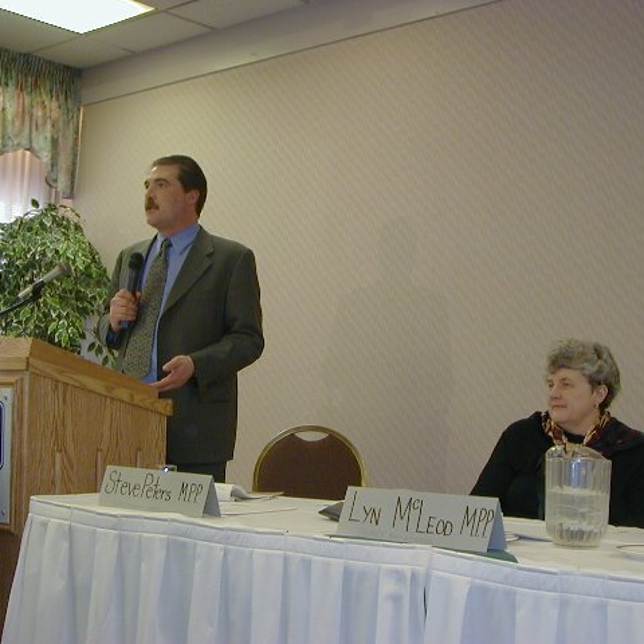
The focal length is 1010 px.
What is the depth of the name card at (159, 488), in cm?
178.3
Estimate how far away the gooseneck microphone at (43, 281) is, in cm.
238.4
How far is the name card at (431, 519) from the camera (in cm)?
145.0
